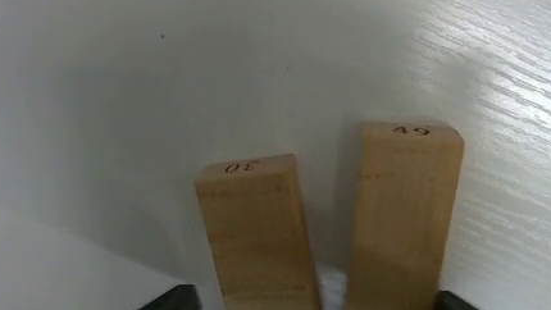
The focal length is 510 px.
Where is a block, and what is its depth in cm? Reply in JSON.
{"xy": [409, 162], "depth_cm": 11.6}
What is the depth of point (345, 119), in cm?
13.1
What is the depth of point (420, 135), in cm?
11.7
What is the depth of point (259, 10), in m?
0.121
